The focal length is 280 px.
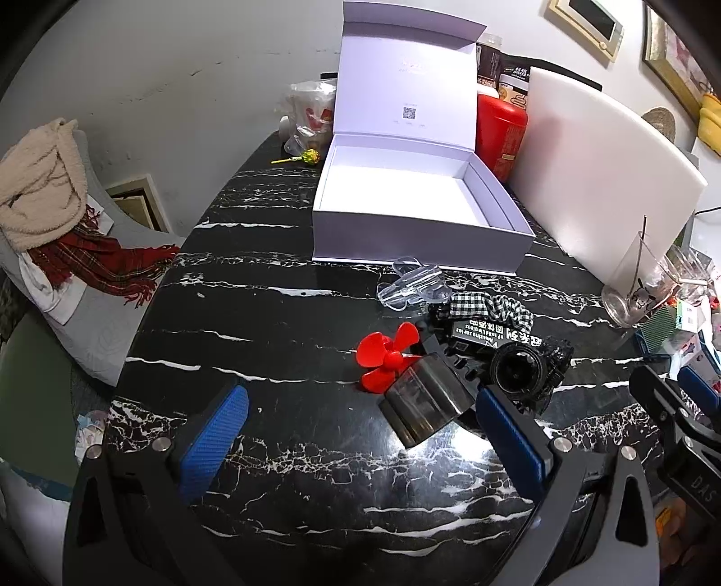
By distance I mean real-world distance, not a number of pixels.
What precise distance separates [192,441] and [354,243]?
0.219 m

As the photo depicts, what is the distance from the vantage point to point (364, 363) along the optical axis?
0.178m

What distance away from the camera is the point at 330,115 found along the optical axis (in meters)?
0.357

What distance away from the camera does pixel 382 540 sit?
0.129 meters

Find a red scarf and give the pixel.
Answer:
(90, 262)

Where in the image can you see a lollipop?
(307, 157)

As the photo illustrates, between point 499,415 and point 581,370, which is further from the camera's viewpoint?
point 581,370

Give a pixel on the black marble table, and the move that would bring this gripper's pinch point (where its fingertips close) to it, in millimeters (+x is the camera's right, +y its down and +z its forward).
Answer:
(280, 325), offset (-66, -18, 93)

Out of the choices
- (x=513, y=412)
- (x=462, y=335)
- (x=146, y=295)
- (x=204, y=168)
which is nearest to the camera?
(x=513, y=412)

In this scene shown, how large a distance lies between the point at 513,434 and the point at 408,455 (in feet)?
0.370

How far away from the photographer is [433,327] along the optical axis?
22.9cm

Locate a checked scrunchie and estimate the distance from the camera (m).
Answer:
[491,307], 0.209 m

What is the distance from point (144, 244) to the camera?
630 mm

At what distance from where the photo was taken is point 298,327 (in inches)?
8.83

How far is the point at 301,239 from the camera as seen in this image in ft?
0.953

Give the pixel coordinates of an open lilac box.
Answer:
[419,217]

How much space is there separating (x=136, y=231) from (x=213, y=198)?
27.6 centimetres

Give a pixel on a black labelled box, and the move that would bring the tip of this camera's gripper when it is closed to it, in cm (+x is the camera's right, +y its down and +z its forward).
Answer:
[482,334], offset (10.0, -1.1, 7.8)

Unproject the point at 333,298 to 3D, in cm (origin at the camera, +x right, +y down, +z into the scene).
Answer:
(-2.3, -0.6, 24.4)

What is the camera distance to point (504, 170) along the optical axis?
391mm

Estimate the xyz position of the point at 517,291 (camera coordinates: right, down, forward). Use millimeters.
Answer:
(174, -15, 268)

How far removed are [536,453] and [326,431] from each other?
5.63 inches

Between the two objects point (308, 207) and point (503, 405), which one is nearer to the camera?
point (503, 405)
